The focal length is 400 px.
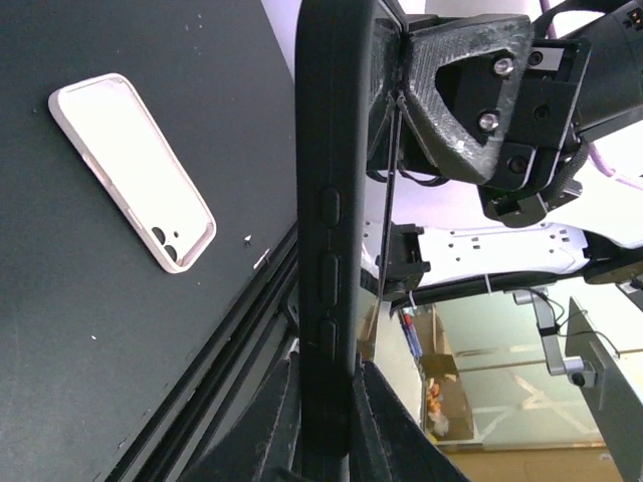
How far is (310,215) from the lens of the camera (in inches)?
2.78

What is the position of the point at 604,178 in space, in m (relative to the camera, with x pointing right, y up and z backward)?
(0.247, 0.058, -0.342)

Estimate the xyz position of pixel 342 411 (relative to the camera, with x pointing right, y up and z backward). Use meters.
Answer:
(0.004, -0.035, -0.083)

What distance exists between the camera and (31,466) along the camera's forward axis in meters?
0.20

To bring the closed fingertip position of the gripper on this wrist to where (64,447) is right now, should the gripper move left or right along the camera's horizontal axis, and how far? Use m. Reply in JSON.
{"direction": "left", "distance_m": 0.143}

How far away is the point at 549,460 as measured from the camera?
10.987ft

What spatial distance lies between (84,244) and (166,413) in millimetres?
131

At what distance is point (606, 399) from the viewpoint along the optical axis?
772 millimetres

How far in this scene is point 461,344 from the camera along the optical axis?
11.463 ft

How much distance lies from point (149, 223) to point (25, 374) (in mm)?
129

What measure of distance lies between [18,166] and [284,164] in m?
0.36

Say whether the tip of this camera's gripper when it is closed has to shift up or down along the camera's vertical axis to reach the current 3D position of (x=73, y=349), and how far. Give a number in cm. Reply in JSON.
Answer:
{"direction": "down", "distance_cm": 3.0}

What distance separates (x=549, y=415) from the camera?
3383 mm

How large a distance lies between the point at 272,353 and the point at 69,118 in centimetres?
28.1

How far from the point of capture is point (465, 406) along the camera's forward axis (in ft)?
11.56

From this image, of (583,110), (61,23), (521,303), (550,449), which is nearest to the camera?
(583,110)

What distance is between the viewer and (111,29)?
0.32 metres

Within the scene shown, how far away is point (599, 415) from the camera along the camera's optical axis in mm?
804

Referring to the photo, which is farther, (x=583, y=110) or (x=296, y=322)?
(x=296, y=322)

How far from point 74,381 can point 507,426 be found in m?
4.04

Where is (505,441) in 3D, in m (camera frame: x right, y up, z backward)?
(1.653, -1.775, -3.518)

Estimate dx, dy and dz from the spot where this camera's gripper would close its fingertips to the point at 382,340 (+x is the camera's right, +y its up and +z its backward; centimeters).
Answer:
(11.8, -15.8, -68.3)

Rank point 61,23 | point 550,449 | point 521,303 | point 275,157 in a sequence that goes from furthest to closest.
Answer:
point 550,449 → point 521,303 → point 275,157 → point 61,23

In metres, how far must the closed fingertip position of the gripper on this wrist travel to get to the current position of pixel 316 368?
0.02

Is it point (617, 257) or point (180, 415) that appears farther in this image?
point (617, 257)

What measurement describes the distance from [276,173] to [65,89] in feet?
0.97

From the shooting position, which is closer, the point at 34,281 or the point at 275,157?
the point at 34,281
